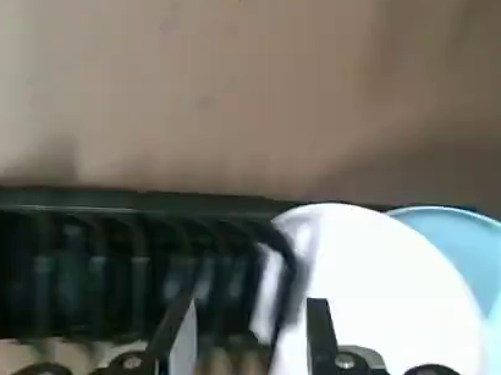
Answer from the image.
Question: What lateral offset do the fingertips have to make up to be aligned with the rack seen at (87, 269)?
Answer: 0.120m to the left to line up with the rack seen at (87, 269).

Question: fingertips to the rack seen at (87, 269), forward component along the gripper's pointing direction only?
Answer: 0.155m ahead.

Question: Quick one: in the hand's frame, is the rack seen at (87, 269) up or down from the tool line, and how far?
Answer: For the arm to point straight at the rack seen at (87, 269), its up/down shift in the gripper's own frame is 0.041m down.

